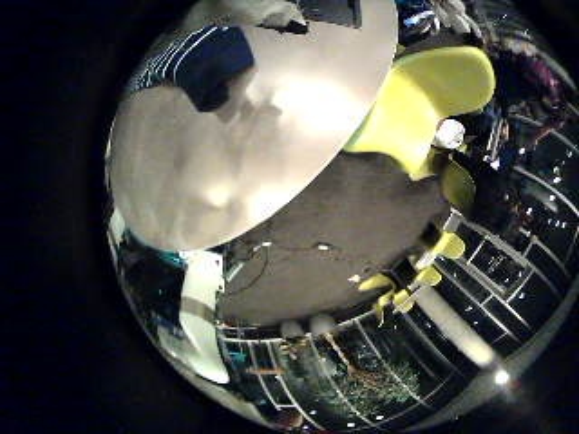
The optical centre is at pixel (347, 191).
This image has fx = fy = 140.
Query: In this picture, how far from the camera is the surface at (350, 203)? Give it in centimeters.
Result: ~123.5 cm
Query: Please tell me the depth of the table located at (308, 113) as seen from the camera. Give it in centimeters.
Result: ~17.2 cm
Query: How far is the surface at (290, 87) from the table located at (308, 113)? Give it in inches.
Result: ~1.7 in
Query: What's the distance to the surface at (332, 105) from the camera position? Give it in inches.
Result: ~7.2 in
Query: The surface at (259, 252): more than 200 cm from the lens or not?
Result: nope
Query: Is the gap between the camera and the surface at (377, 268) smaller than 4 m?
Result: yep
